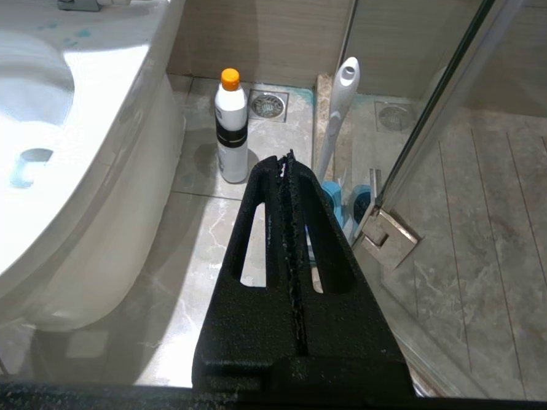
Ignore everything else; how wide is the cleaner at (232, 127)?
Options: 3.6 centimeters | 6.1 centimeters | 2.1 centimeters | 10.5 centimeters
6.1 centimeters

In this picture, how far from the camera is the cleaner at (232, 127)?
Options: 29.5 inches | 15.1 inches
29.5 inches

